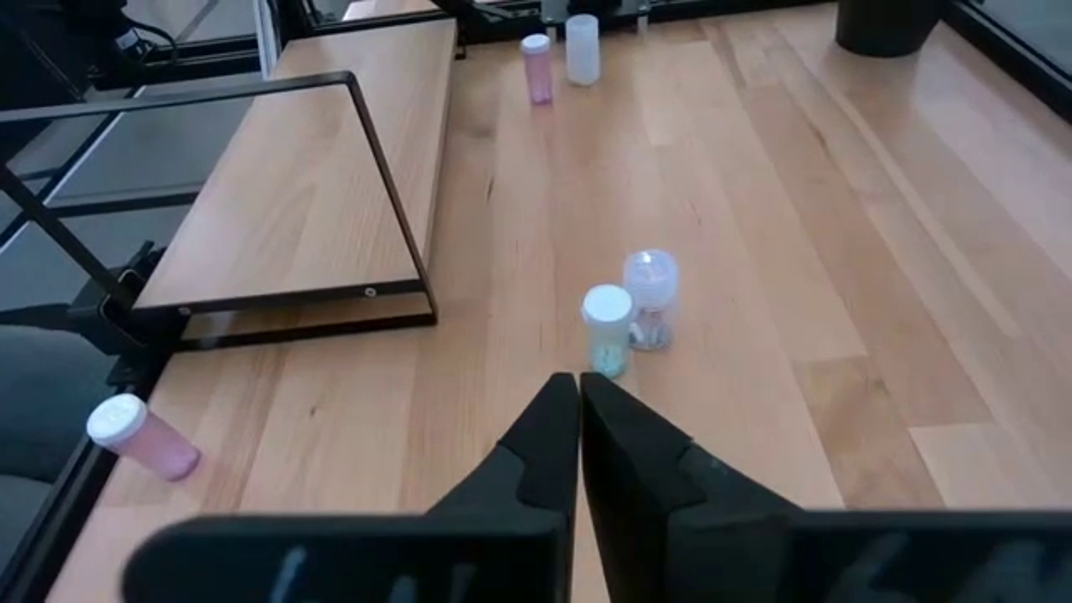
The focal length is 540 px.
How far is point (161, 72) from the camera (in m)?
0.71
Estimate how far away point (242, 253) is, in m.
0.39
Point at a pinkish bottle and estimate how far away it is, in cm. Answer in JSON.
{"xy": [538, 42], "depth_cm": 51.5}
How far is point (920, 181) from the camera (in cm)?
42.0
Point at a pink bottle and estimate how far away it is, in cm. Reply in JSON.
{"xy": [128, 429], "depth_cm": 28.4}
